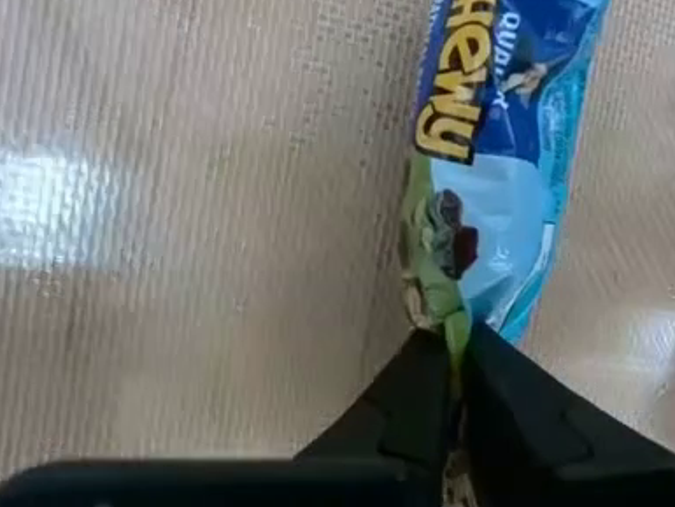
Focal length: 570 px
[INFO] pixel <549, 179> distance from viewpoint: 9.1 centimeters.
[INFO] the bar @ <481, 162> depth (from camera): 8.9 centimeters.
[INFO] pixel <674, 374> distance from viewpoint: 13.0 centimeters.
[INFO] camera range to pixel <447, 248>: 9.0 centimeters.
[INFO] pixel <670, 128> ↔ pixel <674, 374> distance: 5.9 centimeters.
